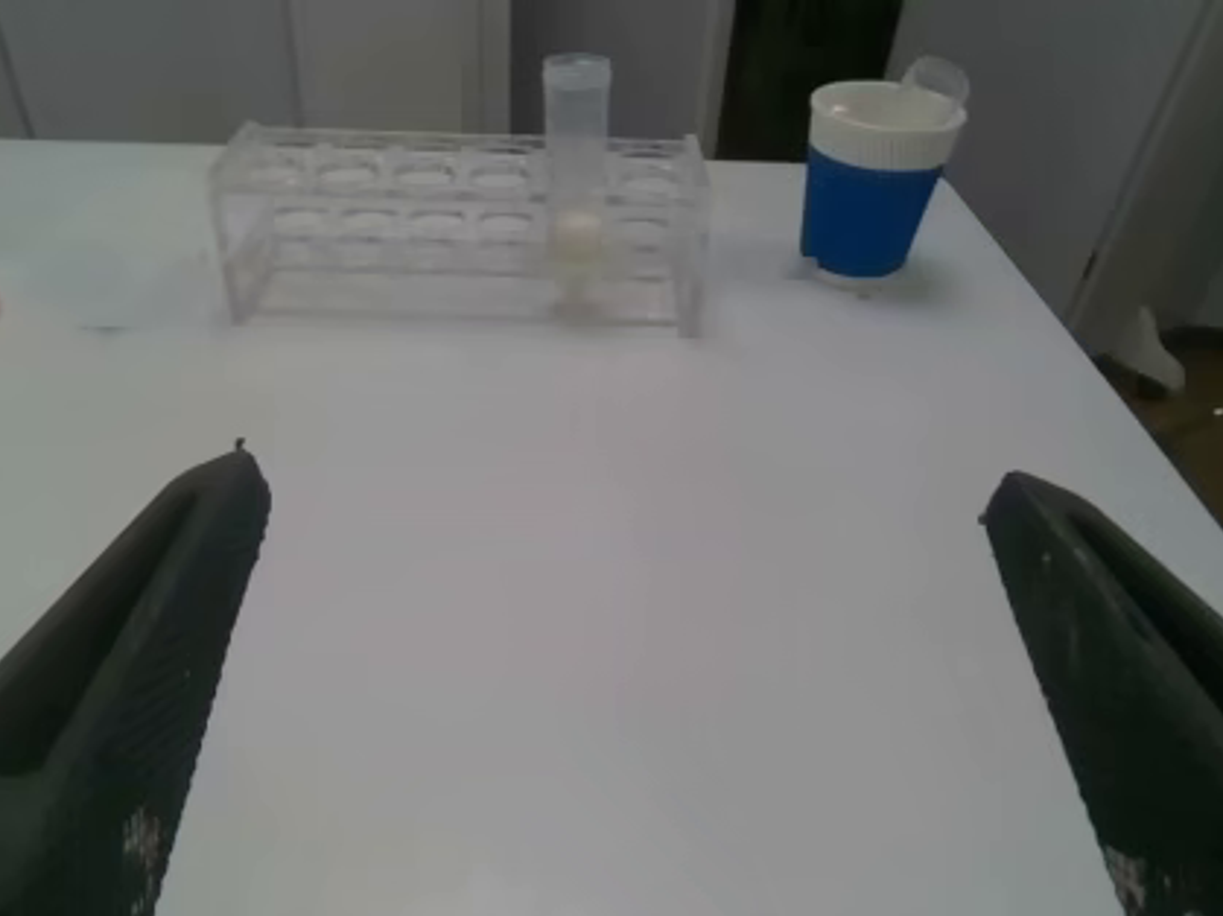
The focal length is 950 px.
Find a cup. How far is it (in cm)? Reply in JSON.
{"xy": [888, 121], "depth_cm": 50.3}
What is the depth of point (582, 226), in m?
0.458
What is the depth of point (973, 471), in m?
0.399
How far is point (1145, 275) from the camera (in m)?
1.647
